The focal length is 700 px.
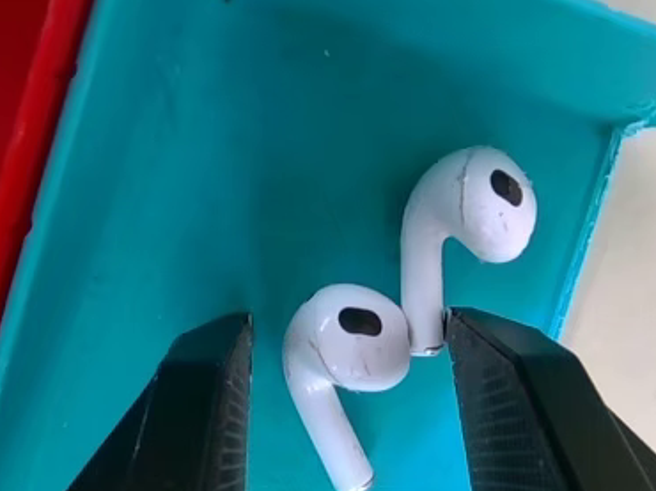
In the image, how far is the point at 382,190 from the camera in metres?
0.115

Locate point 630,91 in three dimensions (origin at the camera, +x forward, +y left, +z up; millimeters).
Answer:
(106, -45, 23)

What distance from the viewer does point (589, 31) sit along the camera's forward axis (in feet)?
0.292

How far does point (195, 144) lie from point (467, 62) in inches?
1.76

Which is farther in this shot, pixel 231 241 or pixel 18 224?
pixel 231 241

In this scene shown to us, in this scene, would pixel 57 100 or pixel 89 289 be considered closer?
pixel 57 100

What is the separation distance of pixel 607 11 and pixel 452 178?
0.031 metres

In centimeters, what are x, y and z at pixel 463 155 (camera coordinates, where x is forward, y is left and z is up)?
(10.7, -2.0, 1.4)

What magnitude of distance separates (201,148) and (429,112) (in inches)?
1.45

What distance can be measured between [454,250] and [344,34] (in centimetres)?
3.9

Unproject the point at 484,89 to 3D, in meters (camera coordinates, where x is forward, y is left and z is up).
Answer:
(0.114, -0.025, 0.025)

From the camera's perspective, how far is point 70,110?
79 mm

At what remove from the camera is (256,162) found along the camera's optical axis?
11.2cm

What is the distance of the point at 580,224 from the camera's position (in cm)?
12.3

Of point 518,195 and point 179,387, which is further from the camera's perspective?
point 518,195

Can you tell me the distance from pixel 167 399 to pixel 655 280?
9.6cm

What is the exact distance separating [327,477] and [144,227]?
5.0 centimetres

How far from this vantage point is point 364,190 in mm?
114

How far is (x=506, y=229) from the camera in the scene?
10.3 cm

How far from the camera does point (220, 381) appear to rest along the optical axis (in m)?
0.073

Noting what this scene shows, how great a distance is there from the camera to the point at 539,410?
0.069m
